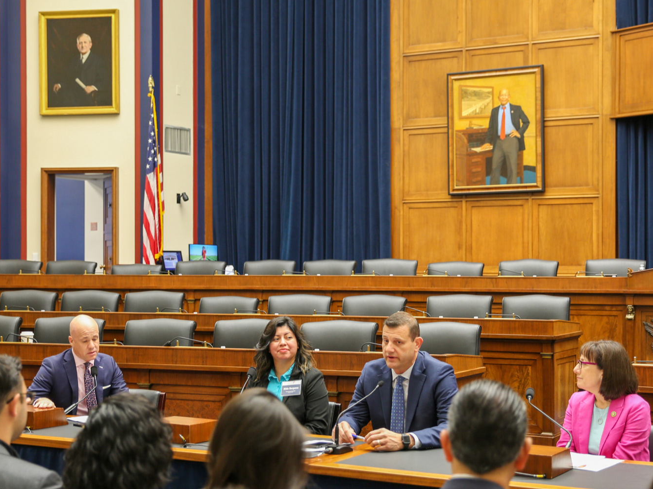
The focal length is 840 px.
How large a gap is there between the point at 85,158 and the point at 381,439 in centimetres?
829

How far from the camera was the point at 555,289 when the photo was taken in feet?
20.6

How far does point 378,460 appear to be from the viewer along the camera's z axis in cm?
283

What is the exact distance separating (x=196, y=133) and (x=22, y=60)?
2267 mm

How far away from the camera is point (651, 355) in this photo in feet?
19.3

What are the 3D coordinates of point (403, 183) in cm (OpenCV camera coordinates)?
(93, -73, 1018)

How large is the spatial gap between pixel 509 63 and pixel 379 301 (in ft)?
15.2

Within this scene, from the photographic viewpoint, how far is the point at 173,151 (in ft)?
35.4

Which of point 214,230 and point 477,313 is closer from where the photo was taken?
point 477,313

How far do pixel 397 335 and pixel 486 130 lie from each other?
646cm

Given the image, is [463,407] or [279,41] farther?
[279,41]

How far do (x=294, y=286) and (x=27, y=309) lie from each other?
6.98 ft

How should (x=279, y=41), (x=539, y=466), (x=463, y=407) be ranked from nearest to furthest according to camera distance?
(x=463, y=407)
(x=539, y=466)
(x=279, y=41)

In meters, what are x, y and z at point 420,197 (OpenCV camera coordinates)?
(1.13, -0.57, 10.05)

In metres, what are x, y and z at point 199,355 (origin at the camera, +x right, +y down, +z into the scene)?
(-0.72, 0.63, 4.80)

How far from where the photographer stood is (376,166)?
1034 centimetres

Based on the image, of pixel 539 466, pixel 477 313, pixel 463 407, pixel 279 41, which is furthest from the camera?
pixel 279 41

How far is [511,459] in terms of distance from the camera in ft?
5.14

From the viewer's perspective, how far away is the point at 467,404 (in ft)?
5.34

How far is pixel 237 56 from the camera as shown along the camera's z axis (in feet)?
36.7

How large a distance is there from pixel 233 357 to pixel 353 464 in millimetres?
2049

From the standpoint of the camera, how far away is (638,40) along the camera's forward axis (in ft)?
27.7

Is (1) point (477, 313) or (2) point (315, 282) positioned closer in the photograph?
(1) point (477, 313)
